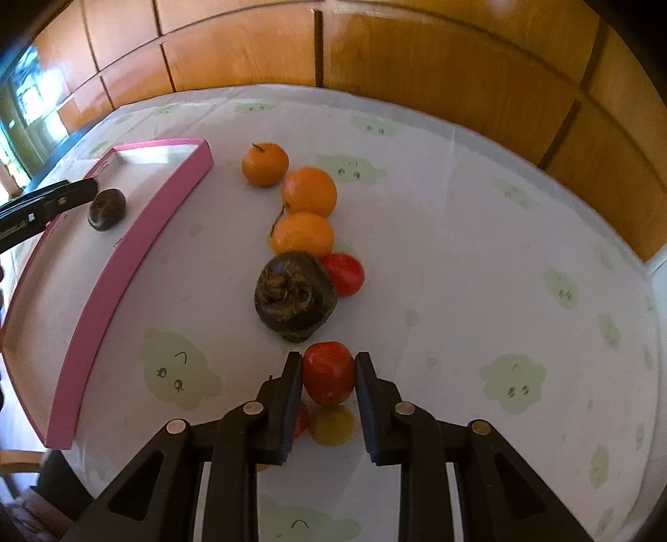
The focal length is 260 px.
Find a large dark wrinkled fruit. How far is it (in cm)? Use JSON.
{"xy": [296, 297], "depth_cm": 13.0}
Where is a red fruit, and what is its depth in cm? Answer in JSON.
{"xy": [344, 273], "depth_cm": 15.0}
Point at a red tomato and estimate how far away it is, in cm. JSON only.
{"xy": [328, 371], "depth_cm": 10.3}
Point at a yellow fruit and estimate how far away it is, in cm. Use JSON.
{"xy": [332, 425], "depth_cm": 12.1}
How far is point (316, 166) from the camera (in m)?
0.222
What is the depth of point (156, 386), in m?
0.131
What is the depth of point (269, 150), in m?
0.183
